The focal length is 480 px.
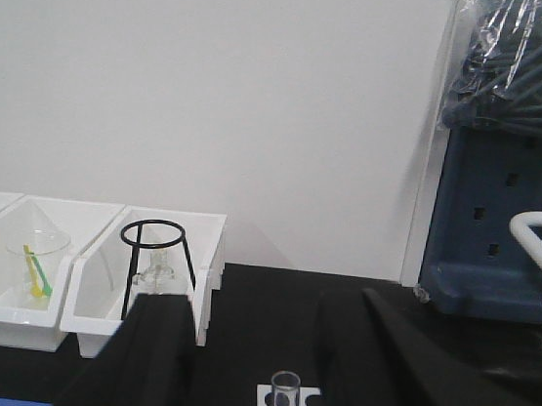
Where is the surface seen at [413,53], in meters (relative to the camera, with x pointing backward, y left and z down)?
(-0.686, -0.199, -0.209)

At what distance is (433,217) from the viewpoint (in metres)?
0.75

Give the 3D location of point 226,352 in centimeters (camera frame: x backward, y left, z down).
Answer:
(-60.1, 5.5, 18.6)

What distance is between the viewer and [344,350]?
0.09 metres

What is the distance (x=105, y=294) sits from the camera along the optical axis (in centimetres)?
62.5

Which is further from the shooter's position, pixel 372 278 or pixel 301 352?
pixel 372 278

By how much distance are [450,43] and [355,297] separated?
0.65 meters

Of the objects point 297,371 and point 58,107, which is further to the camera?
point 58,107

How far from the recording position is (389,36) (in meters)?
0.68

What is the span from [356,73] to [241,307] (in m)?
0.38

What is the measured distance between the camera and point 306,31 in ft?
2.24

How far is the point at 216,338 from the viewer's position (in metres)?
0.63

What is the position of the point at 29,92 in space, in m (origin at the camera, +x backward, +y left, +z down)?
(-0.741, 0.371, -0.171)

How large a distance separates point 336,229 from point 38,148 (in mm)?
497

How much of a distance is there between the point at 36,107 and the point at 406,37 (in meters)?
0.56

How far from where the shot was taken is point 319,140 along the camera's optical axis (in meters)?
0.74

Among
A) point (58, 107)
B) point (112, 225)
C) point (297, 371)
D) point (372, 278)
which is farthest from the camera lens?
point (372, 278)

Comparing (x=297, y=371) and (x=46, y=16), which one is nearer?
(x=297, y=371)

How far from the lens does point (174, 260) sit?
63.1 centimetres

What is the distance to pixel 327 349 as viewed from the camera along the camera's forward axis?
0.09m

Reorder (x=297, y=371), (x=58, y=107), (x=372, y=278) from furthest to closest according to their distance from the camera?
(x=372, y=278) → (x=58, y=107) → (x=297, y=371)

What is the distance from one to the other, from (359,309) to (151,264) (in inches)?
21.24

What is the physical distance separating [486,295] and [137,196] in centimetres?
54.7
